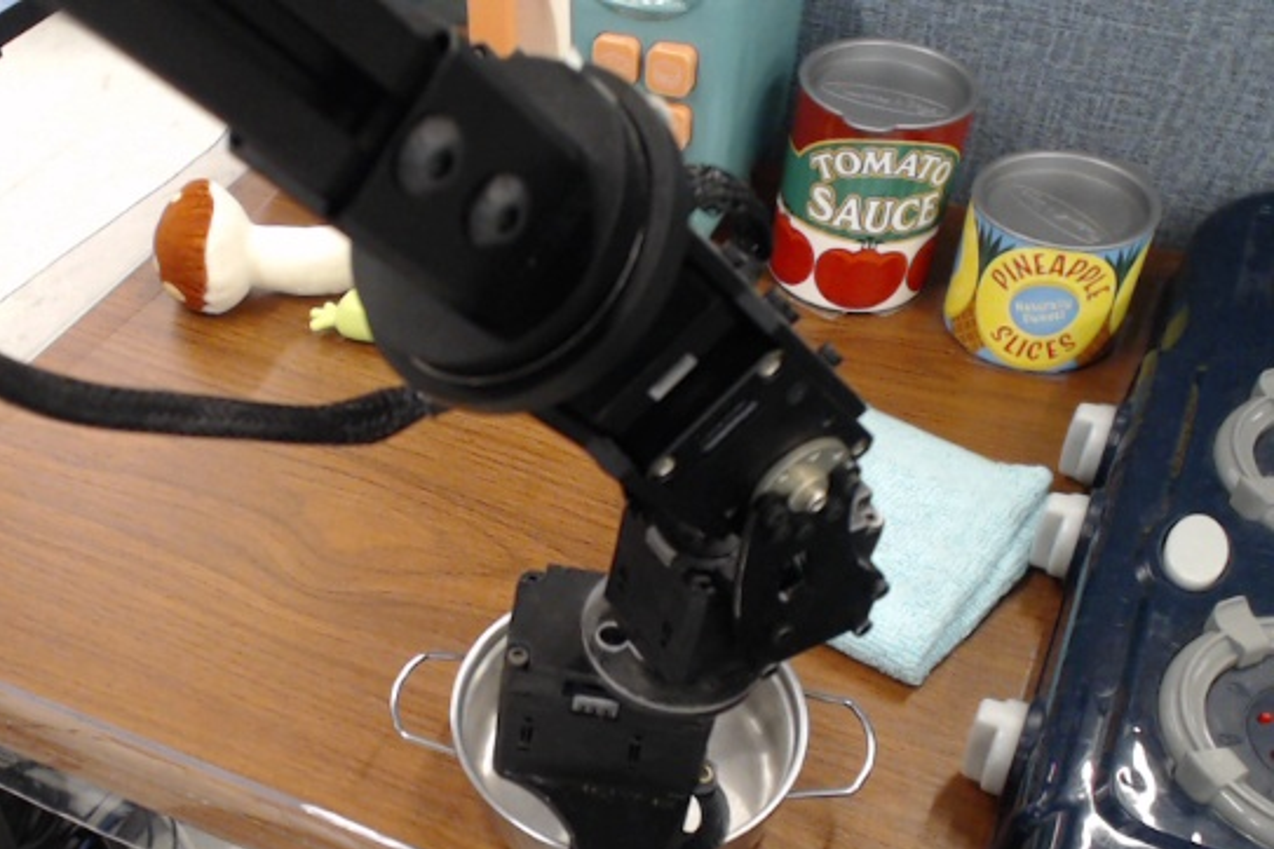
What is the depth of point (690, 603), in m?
0.271
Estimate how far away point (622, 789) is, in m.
0.328
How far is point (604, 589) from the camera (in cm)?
30.7
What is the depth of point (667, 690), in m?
0.292
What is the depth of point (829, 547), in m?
0.262
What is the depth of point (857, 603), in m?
0.288
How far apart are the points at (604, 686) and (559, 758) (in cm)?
3.1
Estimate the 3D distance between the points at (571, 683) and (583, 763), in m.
0.031
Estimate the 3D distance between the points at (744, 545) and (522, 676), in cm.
7.1
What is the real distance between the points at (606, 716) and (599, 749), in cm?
1.3
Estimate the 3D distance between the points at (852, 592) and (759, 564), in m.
0.040
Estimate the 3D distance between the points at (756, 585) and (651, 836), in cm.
8.8
